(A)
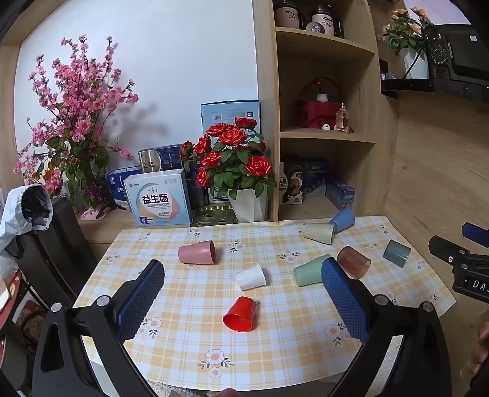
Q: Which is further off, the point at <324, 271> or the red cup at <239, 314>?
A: red cup at <239, 314>
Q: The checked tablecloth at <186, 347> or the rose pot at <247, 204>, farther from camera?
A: rose pot
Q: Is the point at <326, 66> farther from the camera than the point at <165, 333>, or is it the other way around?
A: point at <326, 66>
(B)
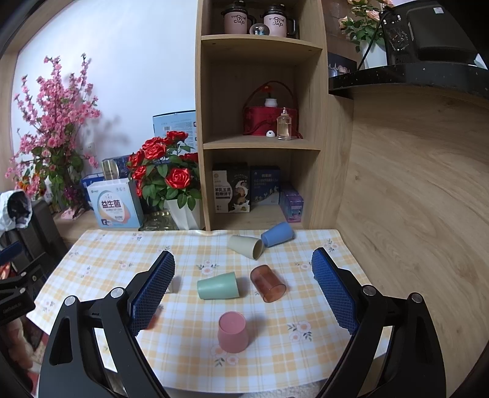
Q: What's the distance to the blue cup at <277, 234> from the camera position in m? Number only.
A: 0.662
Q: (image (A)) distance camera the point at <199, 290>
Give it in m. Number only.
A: 0.472
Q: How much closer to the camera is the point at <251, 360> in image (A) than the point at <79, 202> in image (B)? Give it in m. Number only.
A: 0.618
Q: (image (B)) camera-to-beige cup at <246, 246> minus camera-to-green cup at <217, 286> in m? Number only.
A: 0.152
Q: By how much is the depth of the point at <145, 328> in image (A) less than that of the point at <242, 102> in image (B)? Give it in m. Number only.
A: 0.484
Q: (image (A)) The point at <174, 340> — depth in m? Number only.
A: 0.329
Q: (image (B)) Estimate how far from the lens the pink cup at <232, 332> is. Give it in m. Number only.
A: 0.291
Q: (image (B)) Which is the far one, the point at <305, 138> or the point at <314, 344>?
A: point at <305, 138>
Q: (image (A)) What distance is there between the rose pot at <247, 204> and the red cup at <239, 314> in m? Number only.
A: 0.427
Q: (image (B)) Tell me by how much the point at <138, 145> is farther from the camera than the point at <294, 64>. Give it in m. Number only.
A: 0.239
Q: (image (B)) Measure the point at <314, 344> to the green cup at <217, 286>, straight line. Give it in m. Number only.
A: 0.287
